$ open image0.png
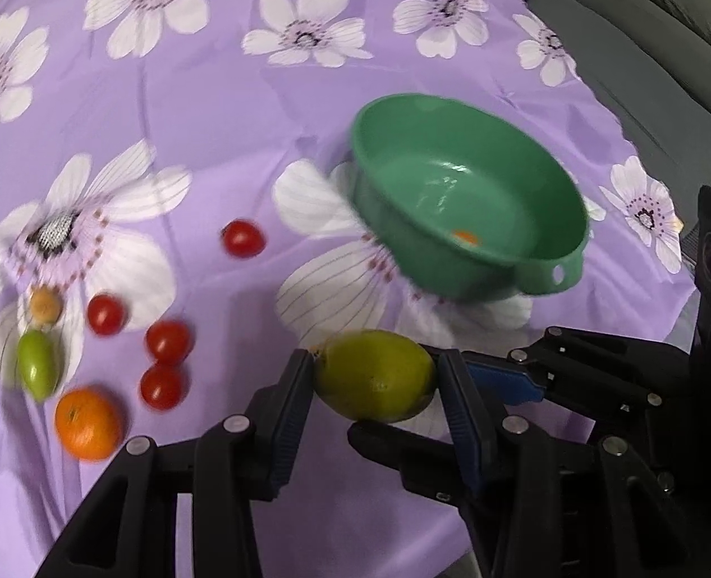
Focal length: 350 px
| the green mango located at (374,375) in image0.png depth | 10.8 centimeters |
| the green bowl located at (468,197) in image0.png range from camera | 33.1 centimeters |
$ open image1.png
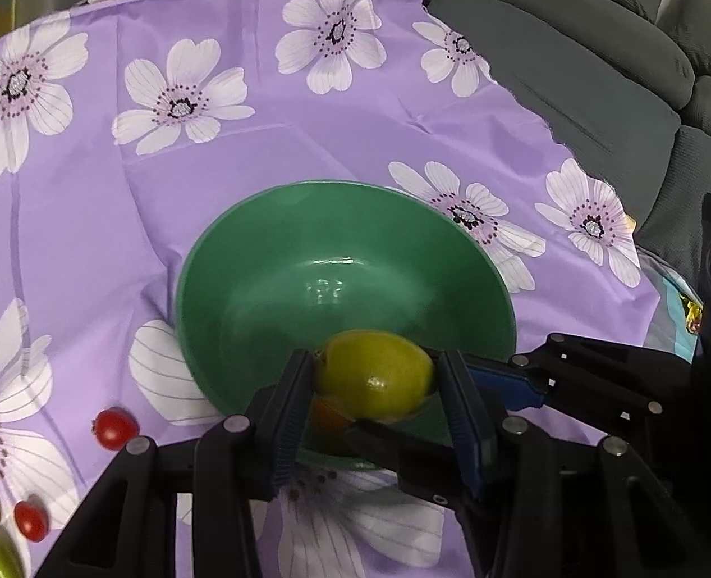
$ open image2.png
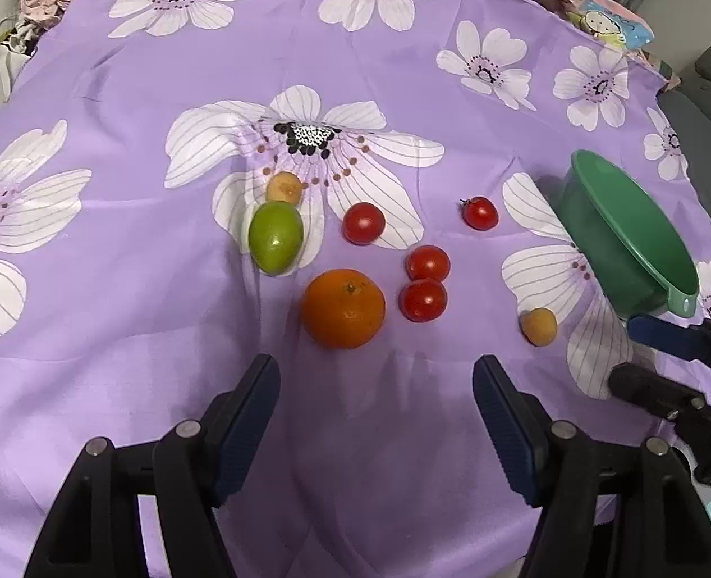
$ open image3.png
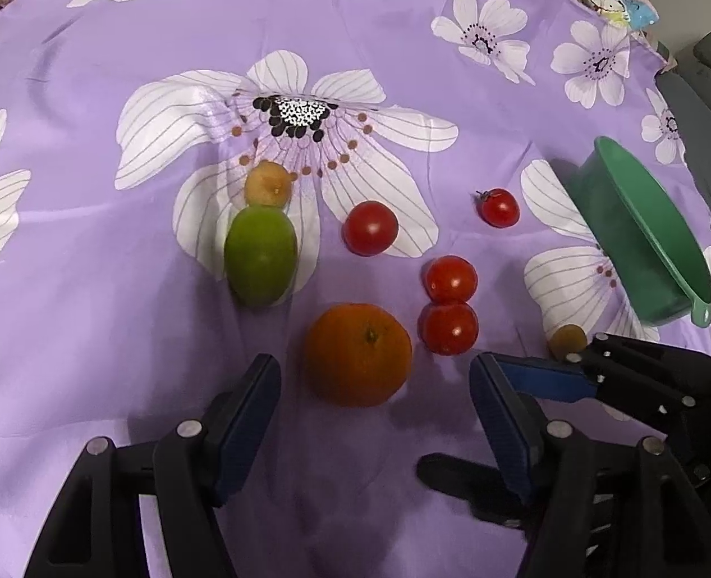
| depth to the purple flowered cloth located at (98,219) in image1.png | 28.0 centimeters |
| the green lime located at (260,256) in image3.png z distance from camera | 13.6 centimeters |
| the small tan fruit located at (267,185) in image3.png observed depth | 16.4 centimeters |
